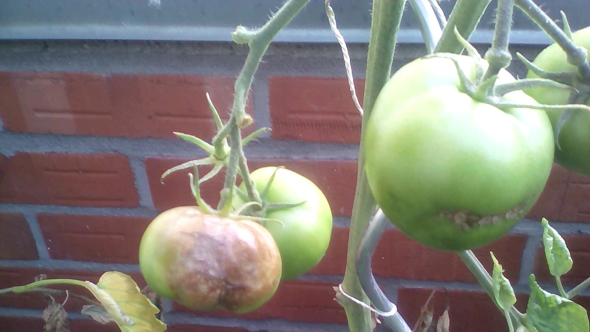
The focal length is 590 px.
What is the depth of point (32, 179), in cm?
62.9
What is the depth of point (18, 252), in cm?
67.5
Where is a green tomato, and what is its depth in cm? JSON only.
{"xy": [454, 157], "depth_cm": 21.9}
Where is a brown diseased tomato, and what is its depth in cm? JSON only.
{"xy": [210, 260], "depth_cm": 27.2}
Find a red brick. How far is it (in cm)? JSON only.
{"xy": [422, 257], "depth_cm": 63.4}
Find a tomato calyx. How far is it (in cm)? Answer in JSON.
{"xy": [215, 146], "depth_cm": 30.4}
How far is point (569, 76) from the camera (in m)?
0.25
